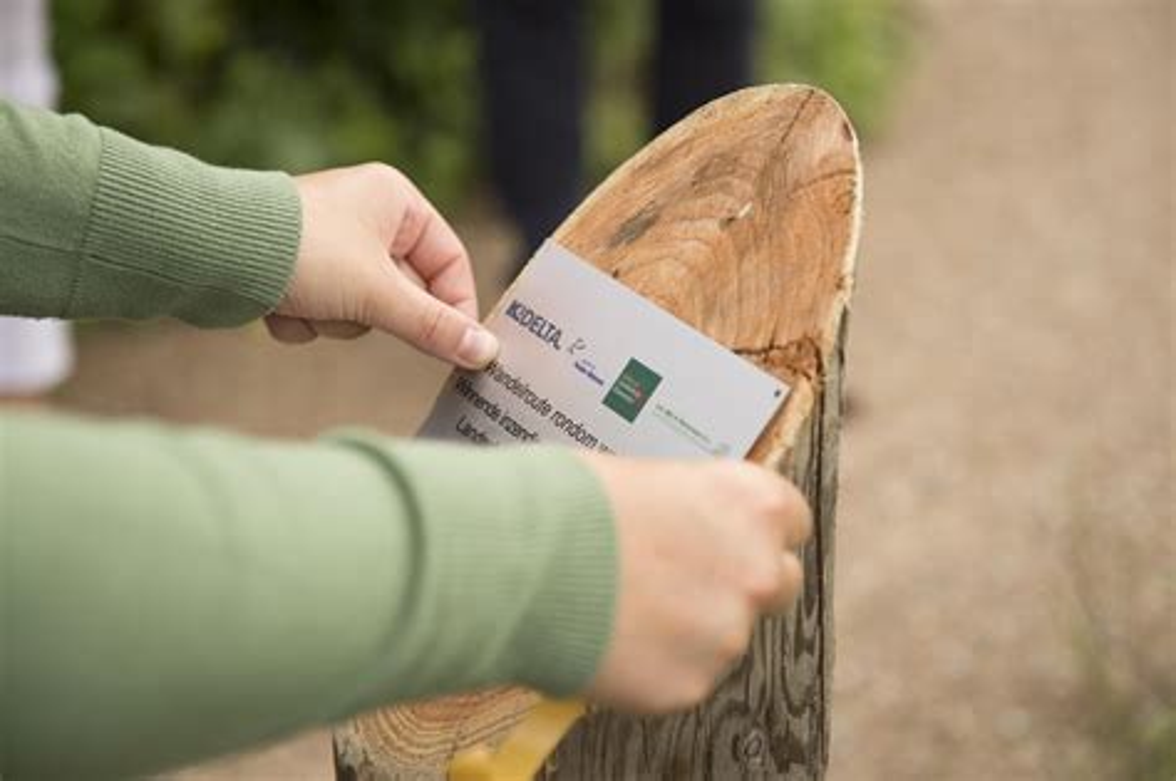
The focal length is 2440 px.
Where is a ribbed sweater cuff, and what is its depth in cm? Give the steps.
Position in the image: (509, 564)
Endpoints: (460, 447), (561, 692)
Size in the image = √((561 − 460)² + (692 − 447)²) = 265 px
Physical size ≈ 8.8 cm
Depth = focal length × physical size ÷ size in the image = 2440 × 8.8 ÷ 265 = 81.0 cm
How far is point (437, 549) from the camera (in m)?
0.794
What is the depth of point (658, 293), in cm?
100.7
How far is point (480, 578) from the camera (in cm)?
79.6
